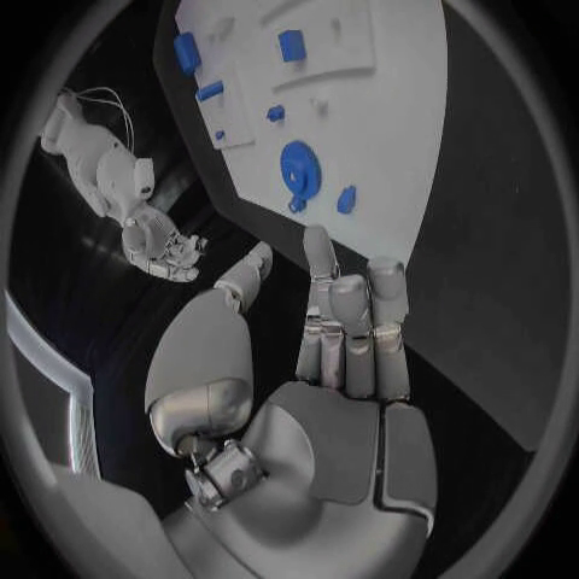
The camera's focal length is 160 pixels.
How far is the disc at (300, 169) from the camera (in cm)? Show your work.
Actual size ≈ 6.1 cm
Edge pixels: (293, 141), (308, 199)
Size in pixels = √((308 - 293)² + (199 - 141)²) = 60 px
Depth = focal length × actual size / size in pixels = 160 × 6.1 / 60 = 16.3 cm
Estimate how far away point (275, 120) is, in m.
0.145
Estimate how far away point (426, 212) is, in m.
0.113
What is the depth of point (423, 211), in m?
0.113
